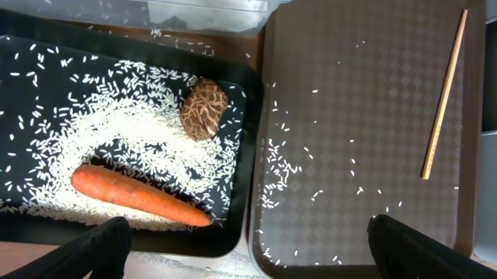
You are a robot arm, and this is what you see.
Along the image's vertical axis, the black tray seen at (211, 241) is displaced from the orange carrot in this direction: down.
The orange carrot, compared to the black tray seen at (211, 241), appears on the left side in the image.
